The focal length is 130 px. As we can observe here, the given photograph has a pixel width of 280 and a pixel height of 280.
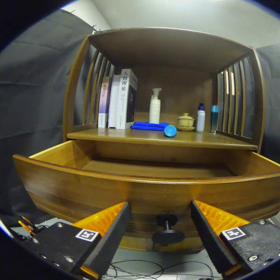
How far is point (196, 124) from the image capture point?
0.517m

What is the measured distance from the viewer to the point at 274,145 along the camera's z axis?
674mm

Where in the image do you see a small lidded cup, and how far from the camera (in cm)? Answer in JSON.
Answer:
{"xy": [185, 121], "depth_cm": 50.8}

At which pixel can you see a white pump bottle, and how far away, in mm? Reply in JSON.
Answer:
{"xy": [155, 106], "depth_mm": 526}

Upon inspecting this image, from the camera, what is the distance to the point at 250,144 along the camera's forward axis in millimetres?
281

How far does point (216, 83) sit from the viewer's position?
1.808 ft

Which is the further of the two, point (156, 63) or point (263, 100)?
point (156, 63)

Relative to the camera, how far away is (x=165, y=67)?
57.7 centimetres

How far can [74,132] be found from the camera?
358 millimetres

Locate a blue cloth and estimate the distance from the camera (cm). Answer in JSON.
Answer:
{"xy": [148, 126], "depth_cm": 50.3}

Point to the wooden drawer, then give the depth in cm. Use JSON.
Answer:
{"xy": [155, 190], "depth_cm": 13.3}

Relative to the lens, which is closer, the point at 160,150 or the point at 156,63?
the point at 160,150

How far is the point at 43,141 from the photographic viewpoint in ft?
2.487

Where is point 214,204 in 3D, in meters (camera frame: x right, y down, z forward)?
(0.089, 0.092, 0.128)

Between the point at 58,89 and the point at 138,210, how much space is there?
1068 mm

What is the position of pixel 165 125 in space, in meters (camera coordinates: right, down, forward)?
(0.099, -0.068, 0.523)

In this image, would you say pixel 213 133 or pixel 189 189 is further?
pixel 213 133

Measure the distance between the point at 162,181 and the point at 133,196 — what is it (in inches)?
1.50

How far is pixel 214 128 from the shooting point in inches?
20.88

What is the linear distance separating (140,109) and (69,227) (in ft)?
2.045

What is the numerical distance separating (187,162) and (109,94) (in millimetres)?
420
